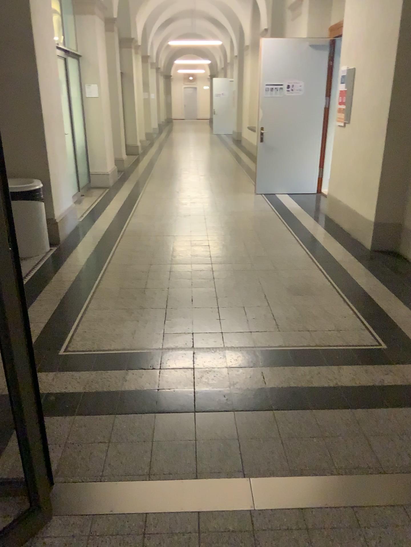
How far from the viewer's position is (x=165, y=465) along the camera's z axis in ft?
6.44

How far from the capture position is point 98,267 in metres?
4.30

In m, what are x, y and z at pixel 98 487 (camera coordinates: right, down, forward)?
(-0.43, 0.90, 1.85)

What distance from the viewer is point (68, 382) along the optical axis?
2.55 meters

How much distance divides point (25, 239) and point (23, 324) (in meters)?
0.33

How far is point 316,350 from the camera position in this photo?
2879 mm

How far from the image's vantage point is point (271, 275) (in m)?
4.08

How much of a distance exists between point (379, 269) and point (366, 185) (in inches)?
43.7

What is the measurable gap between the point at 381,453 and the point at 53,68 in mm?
4610

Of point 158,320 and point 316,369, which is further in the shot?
point 158,320

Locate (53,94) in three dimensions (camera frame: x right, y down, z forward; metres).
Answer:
(-1.58, -1.82, 4.74)

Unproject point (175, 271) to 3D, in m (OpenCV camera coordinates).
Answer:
(-0.27, 0.04, 4.20)

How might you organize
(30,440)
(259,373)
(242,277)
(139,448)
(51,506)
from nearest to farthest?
(30,440) < (51,506) < (139,448) < (259,373) < (242,277)

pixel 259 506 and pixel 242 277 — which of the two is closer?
pixel 259 506

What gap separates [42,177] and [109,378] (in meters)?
2.88

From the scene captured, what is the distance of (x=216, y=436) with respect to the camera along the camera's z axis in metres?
2.14

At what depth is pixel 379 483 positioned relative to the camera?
187cm

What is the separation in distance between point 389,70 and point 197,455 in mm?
3949

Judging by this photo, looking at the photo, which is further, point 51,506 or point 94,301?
point 94,301

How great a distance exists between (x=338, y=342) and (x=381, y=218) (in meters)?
2.12

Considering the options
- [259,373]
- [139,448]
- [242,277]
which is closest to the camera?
[139,448]

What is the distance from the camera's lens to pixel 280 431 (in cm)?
217

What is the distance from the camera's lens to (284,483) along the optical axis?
1875 millimetres
